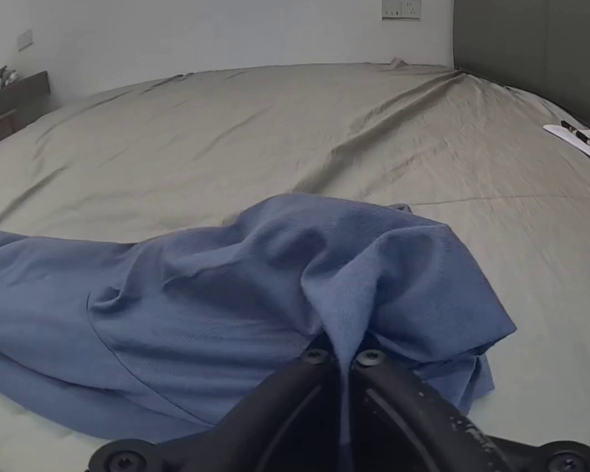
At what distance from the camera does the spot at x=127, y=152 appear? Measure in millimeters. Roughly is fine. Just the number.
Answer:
504
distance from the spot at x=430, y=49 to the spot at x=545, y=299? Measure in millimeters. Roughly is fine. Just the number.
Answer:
1388
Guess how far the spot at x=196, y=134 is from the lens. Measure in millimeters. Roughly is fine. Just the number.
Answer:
525
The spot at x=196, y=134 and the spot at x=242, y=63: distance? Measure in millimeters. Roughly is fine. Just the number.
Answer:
981
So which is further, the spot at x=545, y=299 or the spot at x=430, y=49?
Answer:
spot at x=430, y=49
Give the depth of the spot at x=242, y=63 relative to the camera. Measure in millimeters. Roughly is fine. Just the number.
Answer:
1293
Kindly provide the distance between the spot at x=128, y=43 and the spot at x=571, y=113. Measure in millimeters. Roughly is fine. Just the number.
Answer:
1812
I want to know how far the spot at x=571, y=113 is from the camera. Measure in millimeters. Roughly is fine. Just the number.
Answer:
458
